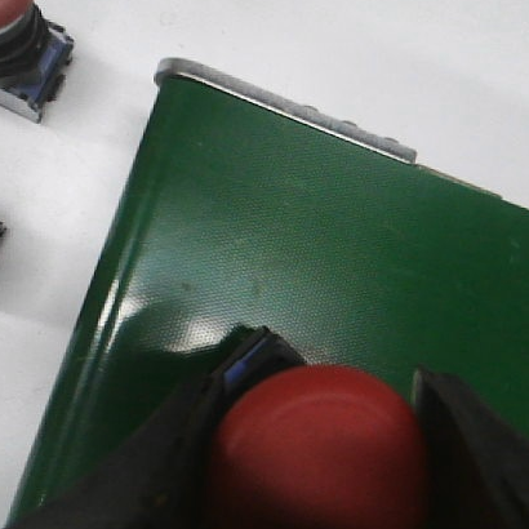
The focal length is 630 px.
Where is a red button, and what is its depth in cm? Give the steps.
Pixel: (319, 489)
Edge pixels: (205, 487), (425, 487)
Size in the image = 425 - 205 = 220 px
True size ≈ 3.6 cm
Distance from the camera = focal length * true size / size in the image = 630 * 3.6 / 220 = 10.3 cm
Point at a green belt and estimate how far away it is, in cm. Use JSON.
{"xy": [443, 328], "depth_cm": 19.5}
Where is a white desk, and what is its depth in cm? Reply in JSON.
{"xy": [19, 377], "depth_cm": 22.6}
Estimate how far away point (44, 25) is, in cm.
20.7
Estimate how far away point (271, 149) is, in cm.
18.5
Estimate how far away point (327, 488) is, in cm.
10.1
